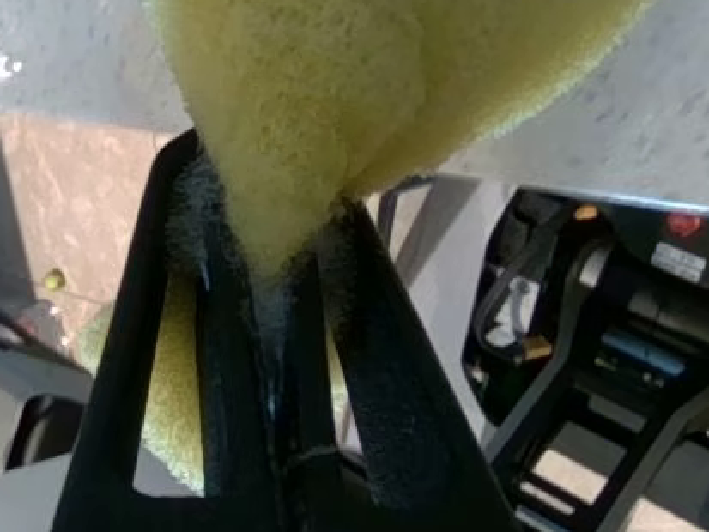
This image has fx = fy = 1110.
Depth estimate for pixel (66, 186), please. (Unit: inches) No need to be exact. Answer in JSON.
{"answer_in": 72}

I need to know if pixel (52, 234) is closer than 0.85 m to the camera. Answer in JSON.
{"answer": false}

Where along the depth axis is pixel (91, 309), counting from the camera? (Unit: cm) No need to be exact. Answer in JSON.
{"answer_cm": 189}

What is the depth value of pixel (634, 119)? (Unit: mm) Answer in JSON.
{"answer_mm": 298}

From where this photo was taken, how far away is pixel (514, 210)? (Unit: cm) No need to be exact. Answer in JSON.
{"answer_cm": 110}

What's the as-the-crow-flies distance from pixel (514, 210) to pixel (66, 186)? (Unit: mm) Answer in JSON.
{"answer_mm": 980}

